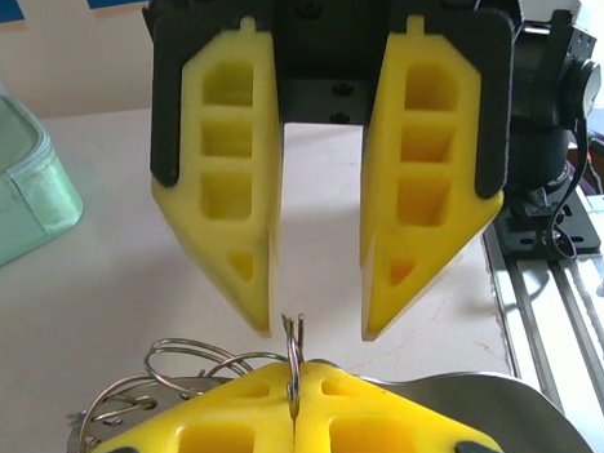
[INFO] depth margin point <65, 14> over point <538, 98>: 38 cm.
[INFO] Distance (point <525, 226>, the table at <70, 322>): 38 cm.
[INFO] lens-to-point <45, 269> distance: 47 cm.
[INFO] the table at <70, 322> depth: 41 cm.
